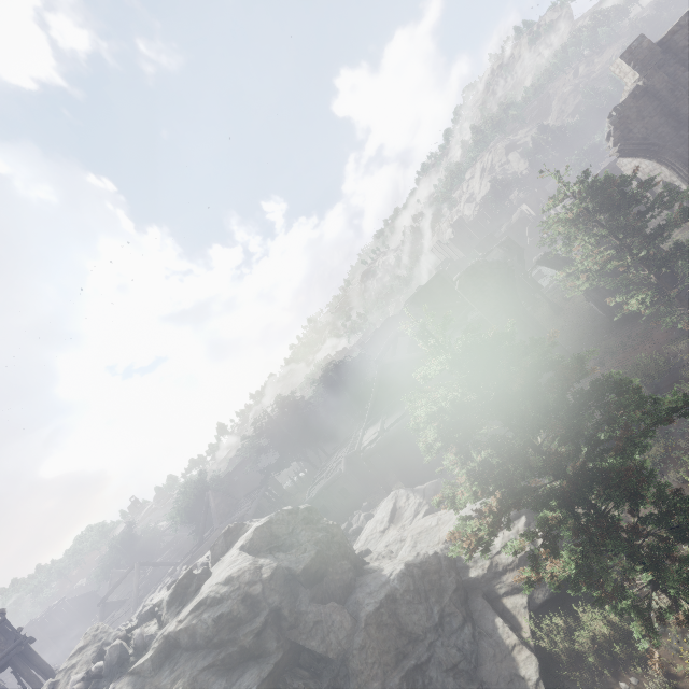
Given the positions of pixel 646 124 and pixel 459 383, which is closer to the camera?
pixel 459 383

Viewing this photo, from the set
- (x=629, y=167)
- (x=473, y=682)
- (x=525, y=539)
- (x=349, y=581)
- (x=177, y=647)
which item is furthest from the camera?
(x=629, y=167)

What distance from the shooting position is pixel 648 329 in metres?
17.5

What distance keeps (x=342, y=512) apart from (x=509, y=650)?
21119 mm

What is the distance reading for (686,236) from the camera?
24031mm

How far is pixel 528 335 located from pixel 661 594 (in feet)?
51.1

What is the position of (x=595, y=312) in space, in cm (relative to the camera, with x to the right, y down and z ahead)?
(1792, -226, 2456)

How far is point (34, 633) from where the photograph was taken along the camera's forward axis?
2009 inches

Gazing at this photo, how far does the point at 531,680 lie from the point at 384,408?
15.6 m

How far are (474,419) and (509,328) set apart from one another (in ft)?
6.26

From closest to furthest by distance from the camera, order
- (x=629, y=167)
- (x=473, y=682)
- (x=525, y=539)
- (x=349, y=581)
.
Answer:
(x=525, y=539)
(x=473, y=682)
(x=349, y=581)
(x=629, y=167)

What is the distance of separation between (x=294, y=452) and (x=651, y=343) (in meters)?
38.1

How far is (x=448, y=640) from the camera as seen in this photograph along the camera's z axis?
8961 mm

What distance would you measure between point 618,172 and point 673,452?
47057mm

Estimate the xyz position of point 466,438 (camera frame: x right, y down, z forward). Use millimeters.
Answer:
(2114, 1630, 5961)

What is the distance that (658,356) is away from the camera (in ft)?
47.0

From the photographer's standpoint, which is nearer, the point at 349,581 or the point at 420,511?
the point at 349,581

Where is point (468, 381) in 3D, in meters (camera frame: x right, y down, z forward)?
(2.31, 0.69, 6.39)

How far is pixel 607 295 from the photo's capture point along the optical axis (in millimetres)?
20047

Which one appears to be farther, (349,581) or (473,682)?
(349,581)

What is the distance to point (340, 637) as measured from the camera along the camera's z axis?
8781mm

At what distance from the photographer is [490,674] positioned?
7973 millimetres

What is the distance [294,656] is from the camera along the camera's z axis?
8602 mm
